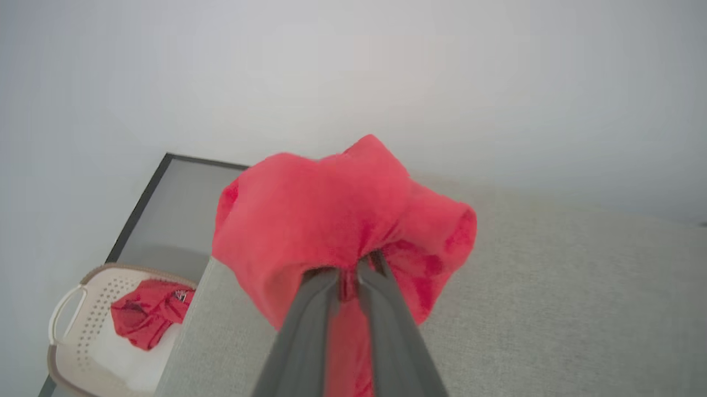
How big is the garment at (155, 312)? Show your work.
Real size ≈ 10.2 cm
Opposite edges: (135, 289), (168, 327)
Size in pixels = √((168 − 135)² + (327 − 289)²) = 50 px
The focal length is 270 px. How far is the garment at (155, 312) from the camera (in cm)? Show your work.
Depth = focal length × real size ÷ size in pixels = 270 × 10.2 ÷ 50 = 55.1 cm
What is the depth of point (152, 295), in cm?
53.6
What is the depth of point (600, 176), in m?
0.455
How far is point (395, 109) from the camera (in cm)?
43.0
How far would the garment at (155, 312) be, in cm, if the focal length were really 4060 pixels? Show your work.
Depth = focal length × real size ÷ size in pixels = 4060 × 10.2 ÷ 50 = 828.2 cm
